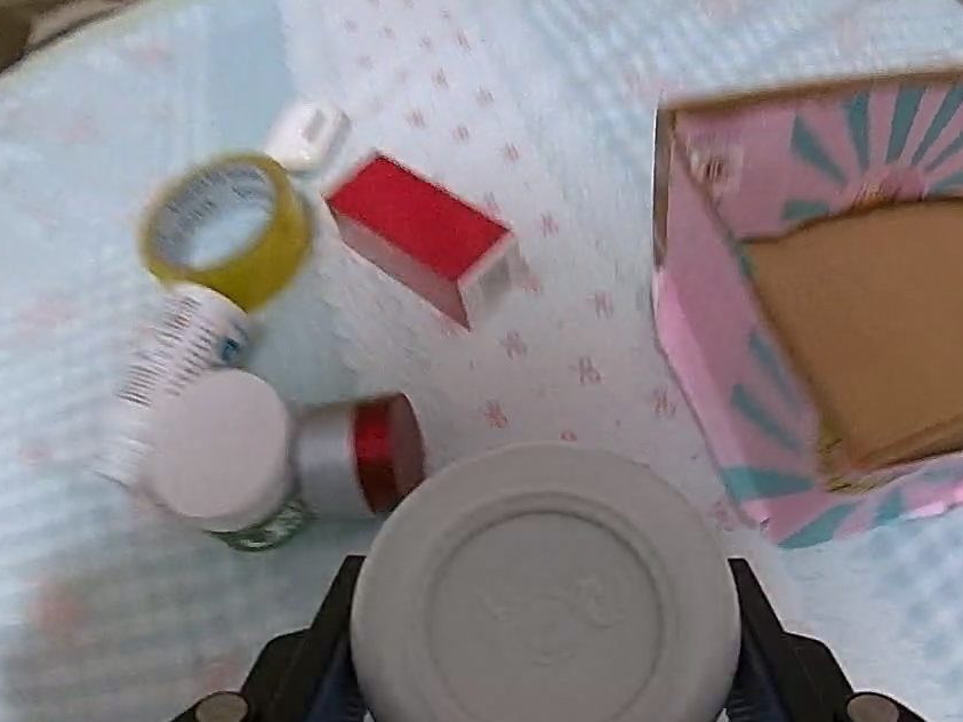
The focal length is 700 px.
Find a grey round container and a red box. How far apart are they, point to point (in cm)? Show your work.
Grey round container: pixel (546, 632), depth ≈ 9.8 cm
Red box: pixel (419, 239), depth ≈ 31.4 cm
Gap across the image ≈ 11.9 cm
Depth gap = 31.4 - 9.8 = 21.6 cm
Straight-line distance = √(gap across the image² + depth gap²) = √(11.9² + 21.6²) = 24.7 cm
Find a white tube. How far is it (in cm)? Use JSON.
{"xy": [175, 360], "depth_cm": 28.2}
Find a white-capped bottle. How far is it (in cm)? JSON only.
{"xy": [227, 456], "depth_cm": 25.1}
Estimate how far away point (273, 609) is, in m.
0.266
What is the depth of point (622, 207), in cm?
35.4
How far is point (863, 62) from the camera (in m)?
0.402
